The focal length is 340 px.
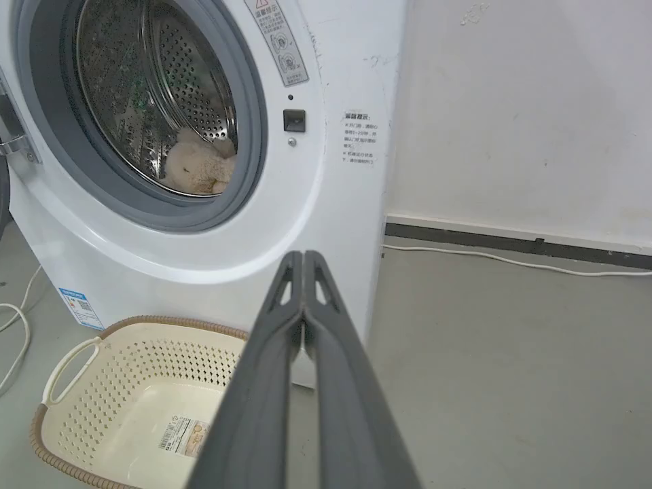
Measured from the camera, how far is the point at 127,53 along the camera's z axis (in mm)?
476

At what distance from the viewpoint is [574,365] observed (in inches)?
26.16

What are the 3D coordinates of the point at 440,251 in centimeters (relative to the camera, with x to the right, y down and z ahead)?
(30.9, 1.9, 93.9)

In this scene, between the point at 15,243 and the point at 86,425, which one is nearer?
the point at 86,425

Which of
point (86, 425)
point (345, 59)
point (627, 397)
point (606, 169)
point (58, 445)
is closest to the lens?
point (345, 59)

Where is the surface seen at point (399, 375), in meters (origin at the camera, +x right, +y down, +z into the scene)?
(0.137, 0.249, 0.643)

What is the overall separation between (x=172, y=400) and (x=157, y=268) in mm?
255

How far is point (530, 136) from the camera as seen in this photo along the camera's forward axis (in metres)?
0.767

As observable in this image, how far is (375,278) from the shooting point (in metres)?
0.408

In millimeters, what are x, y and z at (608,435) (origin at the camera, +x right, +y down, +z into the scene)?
(461, 312, 560)

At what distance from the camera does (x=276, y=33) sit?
0.947 feet

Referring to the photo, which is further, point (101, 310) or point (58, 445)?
point (101, 310)

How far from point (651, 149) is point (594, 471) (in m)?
0.652

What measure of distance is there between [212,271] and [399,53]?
0.370m

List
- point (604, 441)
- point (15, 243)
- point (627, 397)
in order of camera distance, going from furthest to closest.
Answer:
point (15, 243) → point (627, 397) → point (604, 441)

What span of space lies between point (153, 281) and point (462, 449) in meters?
0.563

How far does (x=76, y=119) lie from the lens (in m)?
0.447

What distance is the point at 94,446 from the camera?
0.486 m

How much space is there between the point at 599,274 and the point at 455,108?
54.7 centimetres

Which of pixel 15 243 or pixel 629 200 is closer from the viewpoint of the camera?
pixel 629 200

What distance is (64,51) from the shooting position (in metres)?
0.399

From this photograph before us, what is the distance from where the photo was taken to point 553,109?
0.727 meters

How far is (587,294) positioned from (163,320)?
36.48 inches
